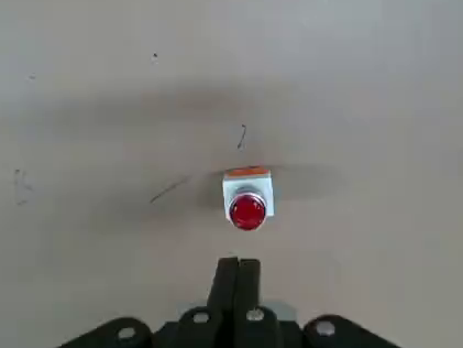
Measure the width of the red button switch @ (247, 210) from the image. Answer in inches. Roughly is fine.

1 in

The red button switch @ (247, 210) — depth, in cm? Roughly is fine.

29 cm

